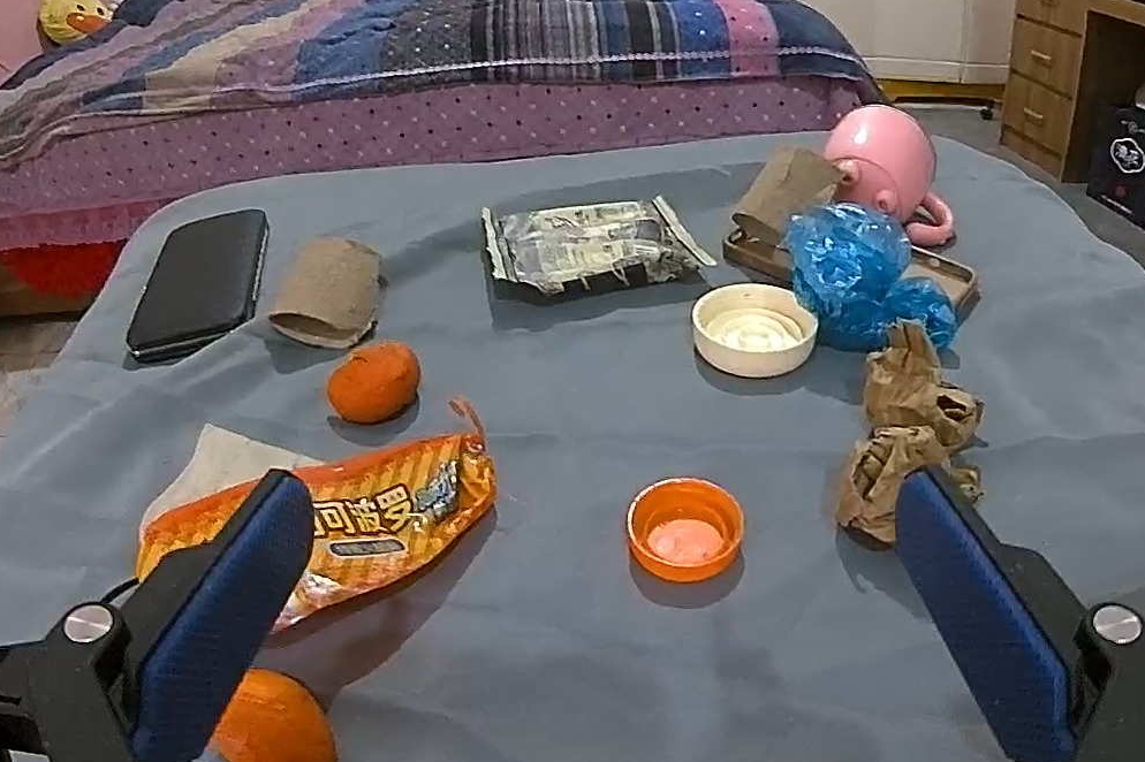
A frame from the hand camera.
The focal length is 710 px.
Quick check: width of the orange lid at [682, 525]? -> 4.2 centimeters
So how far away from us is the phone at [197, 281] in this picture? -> 39.1 centimeters
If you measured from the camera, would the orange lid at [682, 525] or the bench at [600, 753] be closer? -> the bench
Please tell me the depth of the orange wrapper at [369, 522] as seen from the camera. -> 23.8 centimeters
